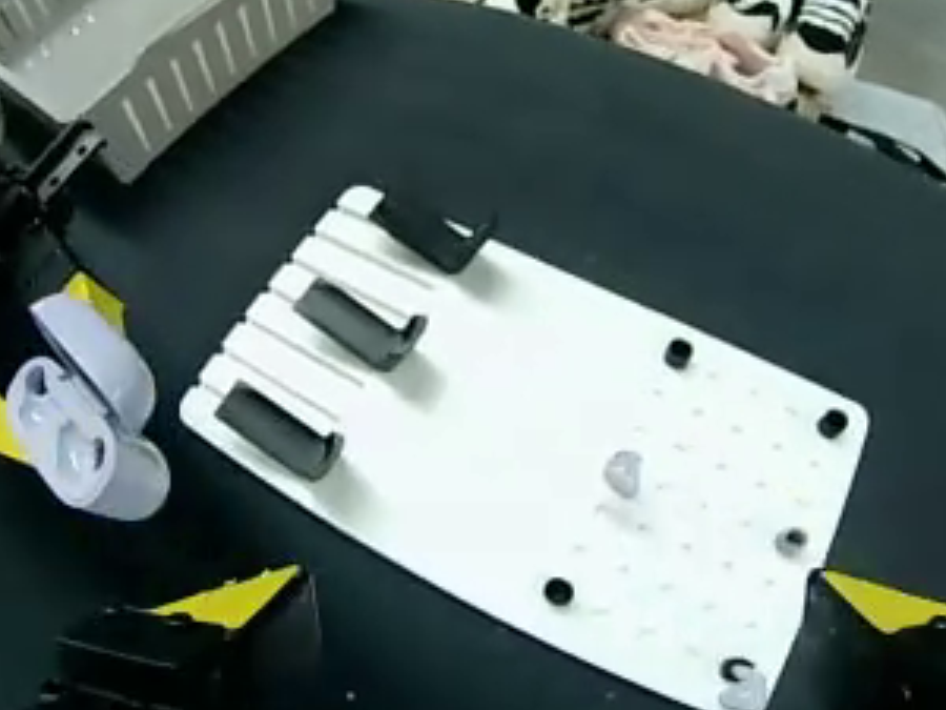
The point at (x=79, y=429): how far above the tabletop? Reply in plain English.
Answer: It's 155 mm up.
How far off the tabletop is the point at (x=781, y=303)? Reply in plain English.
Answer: It's 0 mm up.
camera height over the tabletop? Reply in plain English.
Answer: It's 283 mm up.
